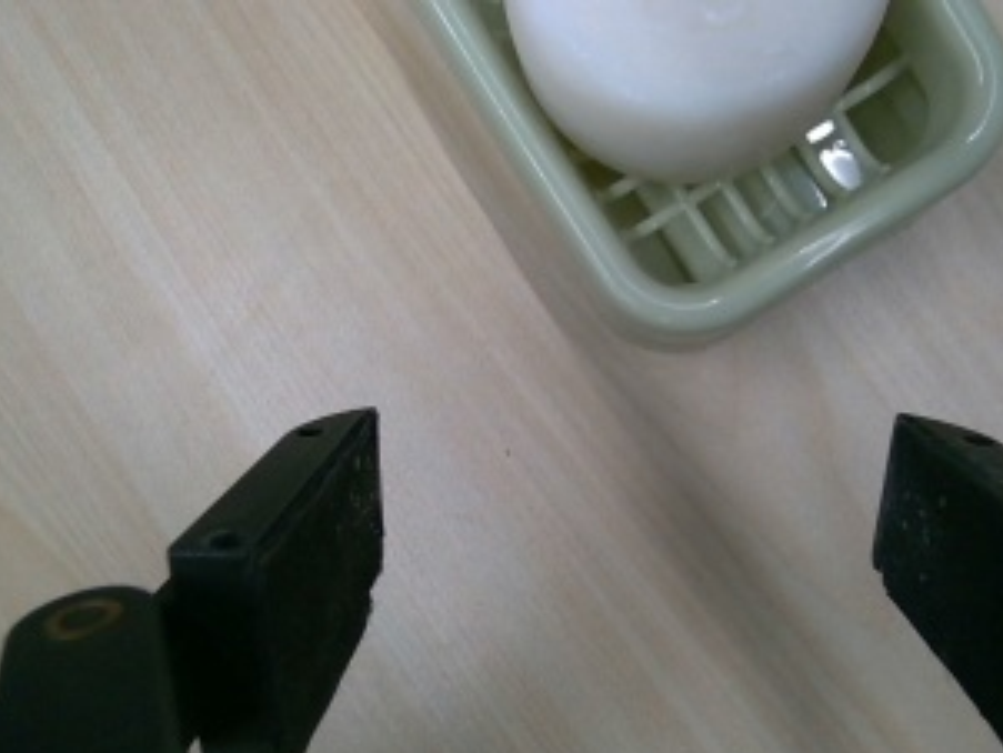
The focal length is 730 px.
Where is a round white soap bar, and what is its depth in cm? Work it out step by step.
Position in the image: (684, 88)
Edges: (534, 91), (841, 91)
Span in pixels = 841 - 534 = 307 px
True span ~ 5.1 cm
Distance from the camera = focal length * true span / span in pixels = 730 * 5.1 / 307 = 12.1 cm
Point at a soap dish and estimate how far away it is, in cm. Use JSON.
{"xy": [698, 251], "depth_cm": 16.1}
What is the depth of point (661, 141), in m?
0.122
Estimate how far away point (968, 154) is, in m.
0.129
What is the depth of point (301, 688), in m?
0.073
